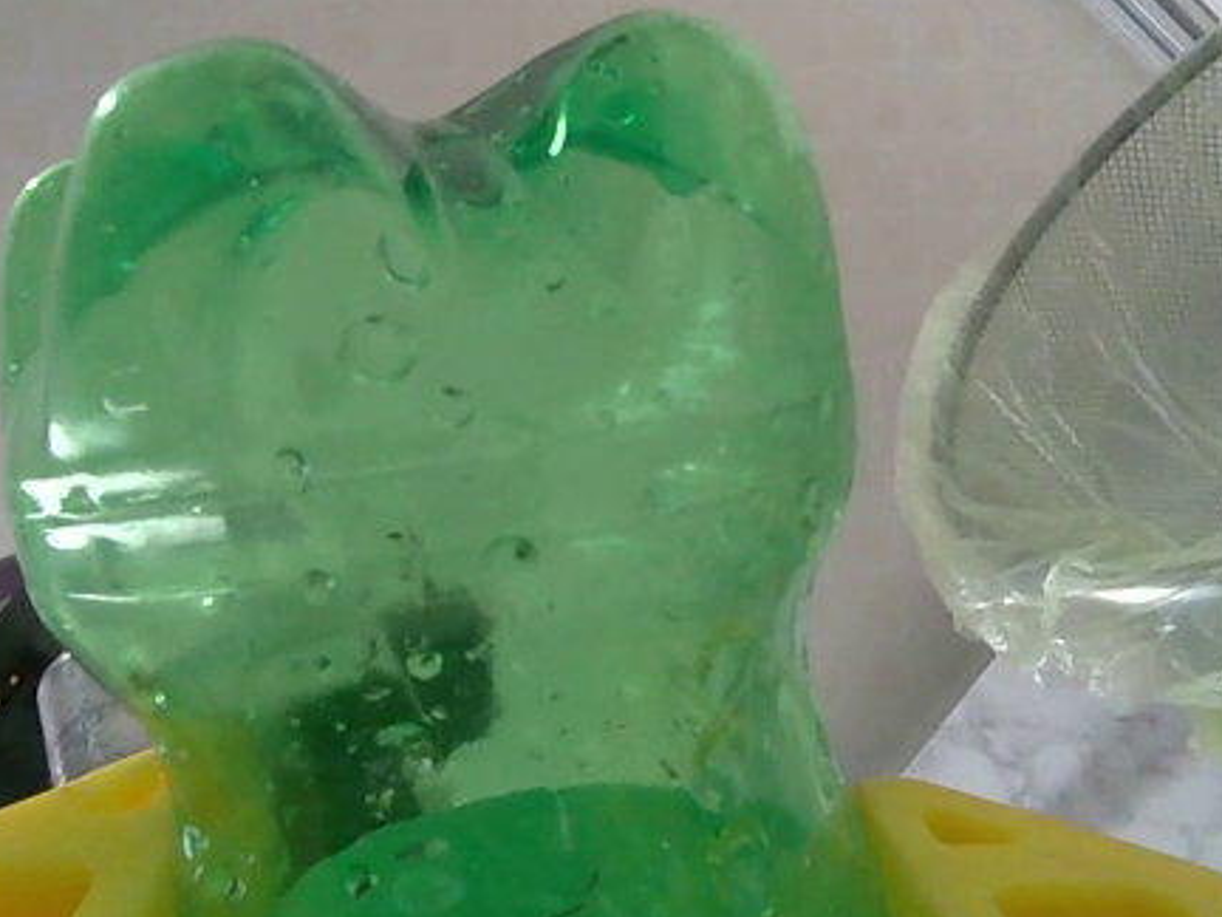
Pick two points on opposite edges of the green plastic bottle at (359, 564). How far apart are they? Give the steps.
Real span ~ 5.4 cm
Opposite edges: (31, 590), (826, 528)
Span in pixels = sqrt((826 - 31)**2 + (590 - 528)**2) = 797 px
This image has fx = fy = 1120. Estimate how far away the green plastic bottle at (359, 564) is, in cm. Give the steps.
Distance from the camera = focal length * real span / span in pixels = 1120 * 5.4 / 797 = 7.6 cm
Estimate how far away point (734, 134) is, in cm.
7.9
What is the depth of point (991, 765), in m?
0.66
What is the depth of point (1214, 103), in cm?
40.3
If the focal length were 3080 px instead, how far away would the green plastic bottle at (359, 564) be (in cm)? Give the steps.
Distance from the camera = focal length * real span / span in pixels = 3080 * 5.4 / 797 = 20.9 cm
